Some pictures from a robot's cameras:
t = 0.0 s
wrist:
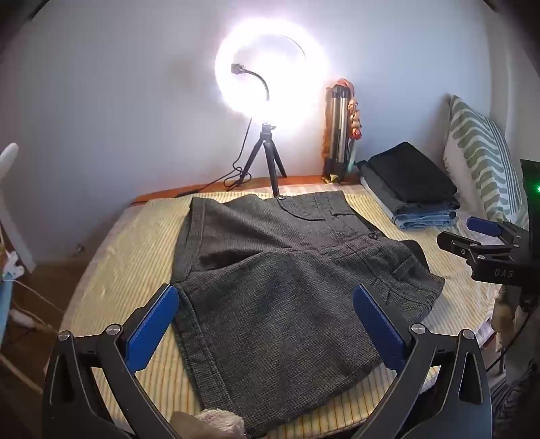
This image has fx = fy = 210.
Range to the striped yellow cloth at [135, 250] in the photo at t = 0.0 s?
37.2 centimetres
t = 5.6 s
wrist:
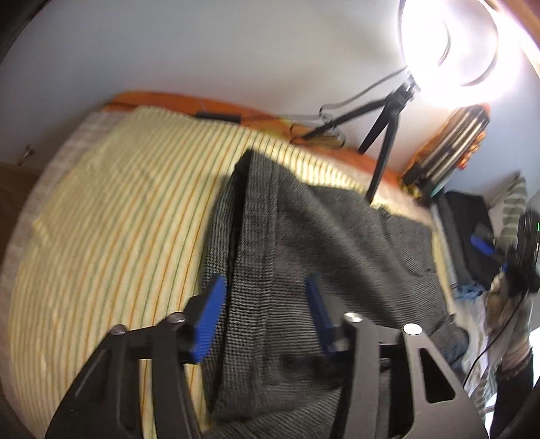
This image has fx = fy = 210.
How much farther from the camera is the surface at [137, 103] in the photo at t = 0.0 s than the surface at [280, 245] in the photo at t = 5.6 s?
26.1 centimetres
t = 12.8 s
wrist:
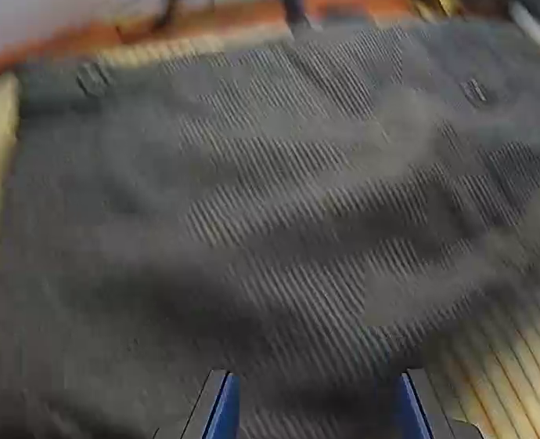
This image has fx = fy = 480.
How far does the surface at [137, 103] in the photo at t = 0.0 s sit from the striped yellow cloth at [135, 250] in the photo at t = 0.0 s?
42.3 centimetres
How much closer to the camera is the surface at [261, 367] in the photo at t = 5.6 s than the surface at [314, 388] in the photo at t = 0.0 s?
4.1 centimetres
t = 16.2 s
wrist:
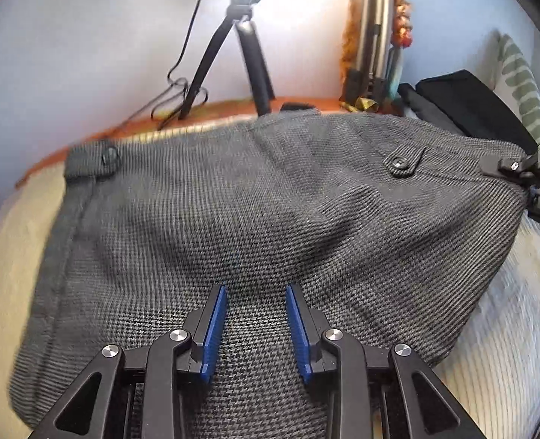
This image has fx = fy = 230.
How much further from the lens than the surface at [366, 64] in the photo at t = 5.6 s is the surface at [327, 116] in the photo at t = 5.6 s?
10.0 centimetres
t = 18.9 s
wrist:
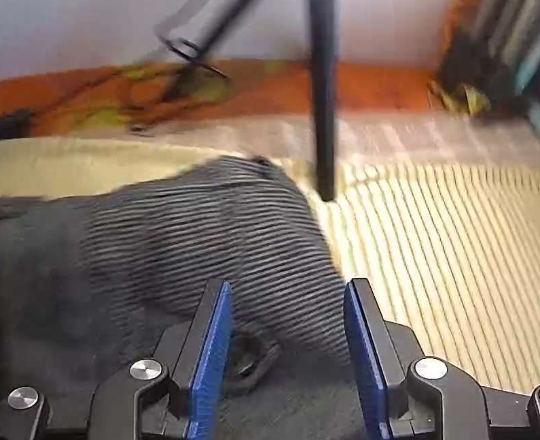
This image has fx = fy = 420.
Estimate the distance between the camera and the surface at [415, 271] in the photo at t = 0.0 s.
27.3 centimetres
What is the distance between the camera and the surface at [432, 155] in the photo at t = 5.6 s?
33.4 centimetres
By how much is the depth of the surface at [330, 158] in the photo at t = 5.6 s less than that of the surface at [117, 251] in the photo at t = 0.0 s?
5.1 centimetres
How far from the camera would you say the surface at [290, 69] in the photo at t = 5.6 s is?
25.6 centimetres
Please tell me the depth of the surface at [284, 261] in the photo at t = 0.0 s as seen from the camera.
30.0 centimetres
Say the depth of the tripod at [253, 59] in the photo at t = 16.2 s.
20.6 centimetres
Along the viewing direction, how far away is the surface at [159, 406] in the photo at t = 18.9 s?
7.4 centimetres
